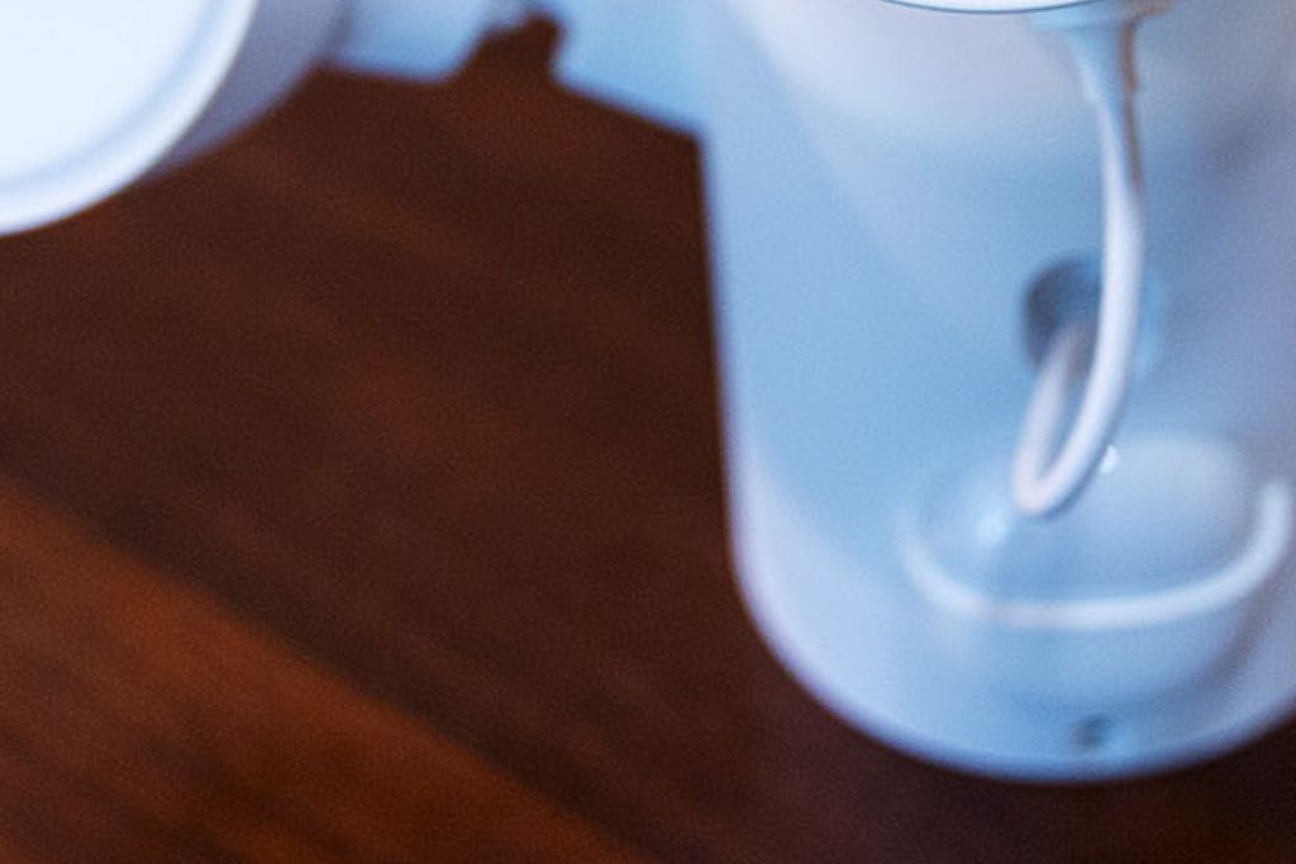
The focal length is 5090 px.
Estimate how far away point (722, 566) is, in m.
0.659
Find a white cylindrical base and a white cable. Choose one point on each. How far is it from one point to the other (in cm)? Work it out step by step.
White cylindrical base: pixel (956, 301), depth ~ 56.4 cm
White cable: pixel (1120, 292), depth ~ 53.6 cm
Gap in the image plane ~ 1.8 cm
Depth gap = 56.4 - 53.6 = 2.8 cm
Distance = sqrt(gap in the image plane**2 + depth gap**2) = sqrt(1.8**2 + 2.8**2) = 3.3 cm
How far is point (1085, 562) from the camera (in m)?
0.584
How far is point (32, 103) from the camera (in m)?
0.559
